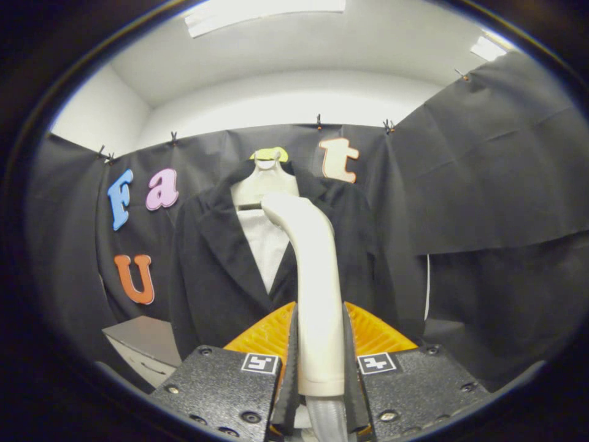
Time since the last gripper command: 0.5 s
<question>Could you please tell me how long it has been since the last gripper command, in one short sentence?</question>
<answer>It has been 0.5 s since the last gripper command.</answer>
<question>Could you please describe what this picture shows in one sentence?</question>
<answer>A gripper holds a white, curved device in front of a dark jacket, with colourful letters on the black backdrop behind it.</answer>
<question>Which lies at a shorter distance from the camera: the surface at [343, 277] or the surface at [406, 107]?</question>
<answer>the surface at [343, 277]</answer>
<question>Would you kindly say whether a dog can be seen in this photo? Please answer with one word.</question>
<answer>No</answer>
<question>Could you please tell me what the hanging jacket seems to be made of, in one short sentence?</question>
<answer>The jacket seems to be made of fabric.</answer>
<question>Checking: how far is the steamer handle at [318, 294] from my camera right now?</question>
<answer>11.6 cm</answer>
<question>Could you figure out which of the surface at [236, 264] and the surface at [484, 277] is farther away?</question>
<answer>the surface at [484, 277]</answer>
